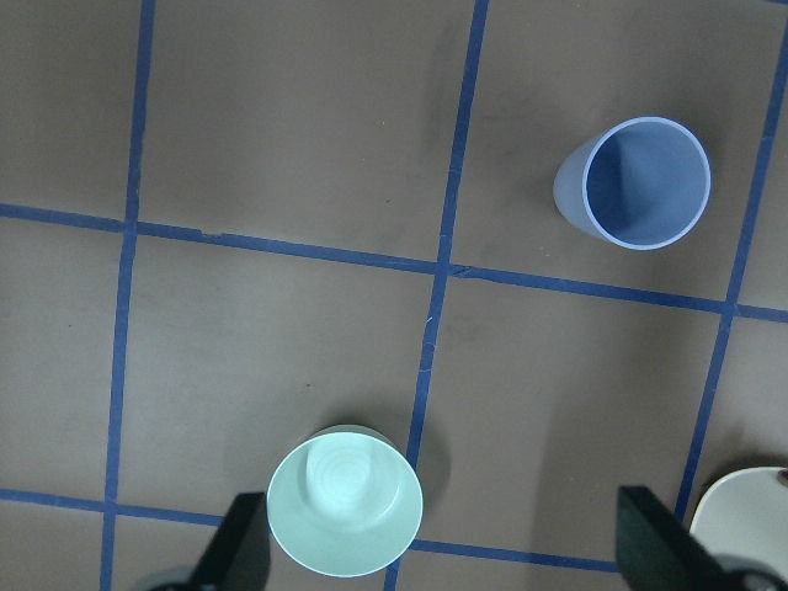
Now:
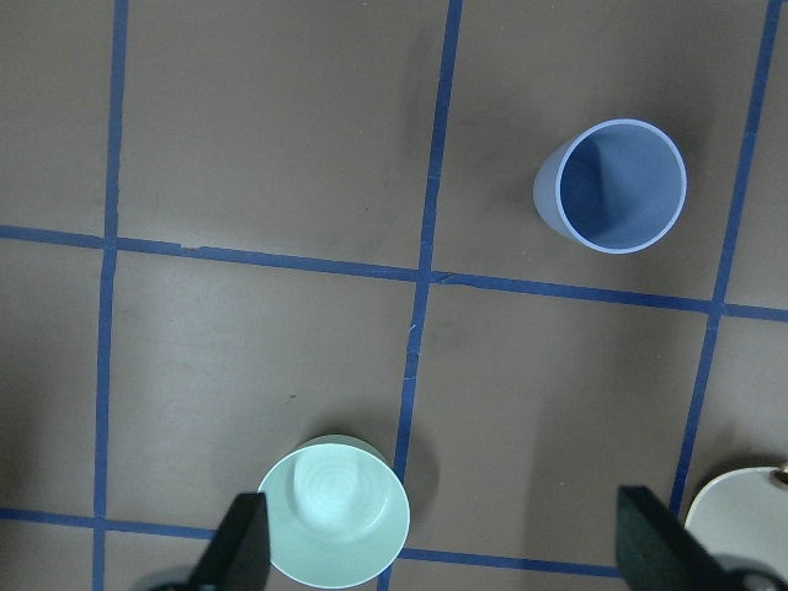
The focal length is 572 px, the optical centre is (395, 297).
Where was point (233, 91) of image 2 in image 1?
[258, 79]
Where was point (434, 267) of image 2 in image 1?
[452, 260]
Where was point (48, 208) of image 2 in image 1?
[69, 191]
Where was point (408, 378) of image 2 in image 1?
[423, 370]
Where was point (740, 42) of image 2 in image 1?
[761, 47]
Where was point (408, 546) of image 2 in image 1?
[418, 537]
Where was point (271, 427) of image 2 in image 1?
[285, 416]
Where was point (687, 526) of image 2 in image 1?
[694, 524]
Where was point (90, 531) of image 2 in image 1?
[100, 515]
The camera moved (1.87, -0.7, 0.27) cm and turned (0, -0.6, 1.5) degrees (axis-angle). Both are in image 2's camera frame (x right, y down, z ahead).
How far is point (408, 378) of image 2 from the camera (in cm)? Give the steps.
In image 1: (423, 370)
Lens distortion: small
With the camera's turn undone = (423, 370) rotated by (0, 0.6, -1.5) degrees = (431, 369)
Shift in x = 431 - 408 = 23 px
Pixels from centre = 431 - 395 = 36 px
Depth = (focal length * move right - pixels from centre * move ahead) / shift = (572 * 1.87 - 36 * 0.27) / 23 = (1069.64 - 9.72) / 23 = 1059.92 / 23 = 46.1 cm
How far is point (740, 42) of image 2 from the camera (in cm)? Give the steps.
In image 1: (761, 47)
Lens distortion: small
With the camera's turn undone = (761, 47) rotated by (0, 0.6, -1.5) degrees = (763, 36)
Shift in x = 763 - 740 = 23 px
Pixels from centre = 763 - 395 = 368 px
Depth = (focal length * move right - pixels from centre * move ahead) / shift = (572 * 1.87 - 368 * 0.27) / 23 = (1069.64 - 99.36) / 23 = 970.28 / 23 = 42.2 cm
